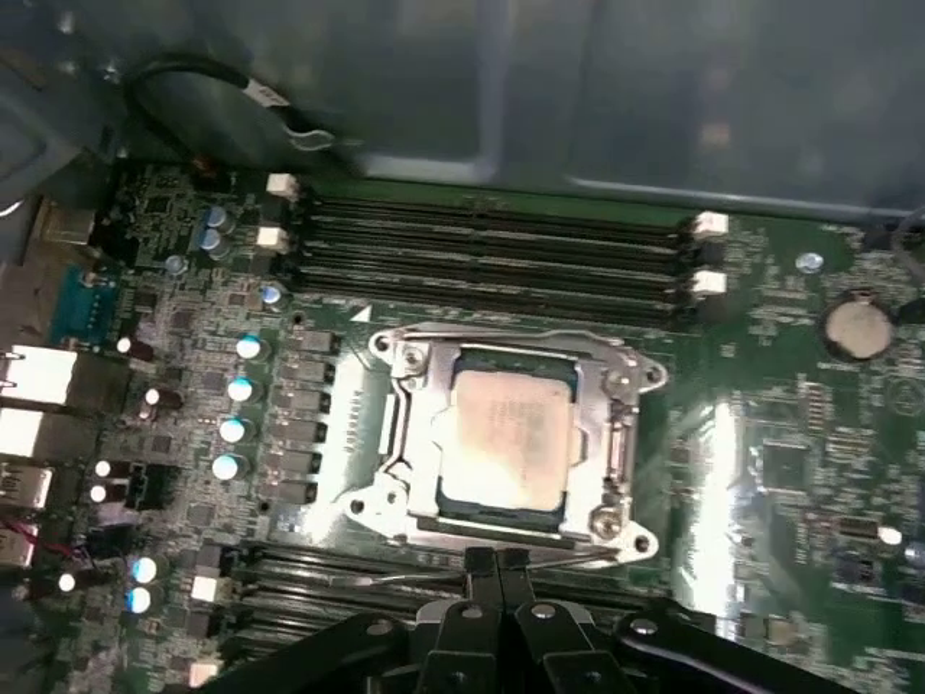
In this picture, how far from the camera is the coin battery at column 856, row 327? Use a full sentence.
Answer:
The photo places the coin battery at column 856, row 327 at a depth of 190mm.
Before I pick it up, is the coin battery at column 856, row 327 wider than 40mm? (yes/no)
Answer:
No.
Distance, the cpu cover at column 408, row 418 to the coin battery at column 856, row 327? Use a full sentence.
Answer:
In the real scene, the cpu cover at column 408, row 418 and the coin battery at column 856, row 327 are separated by 153mm, point to point.
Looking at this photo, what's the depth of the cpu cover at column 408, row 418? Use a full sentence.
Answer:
The estimated depth of the cpu cover at column 408, row 418 from the camera is 192mm.
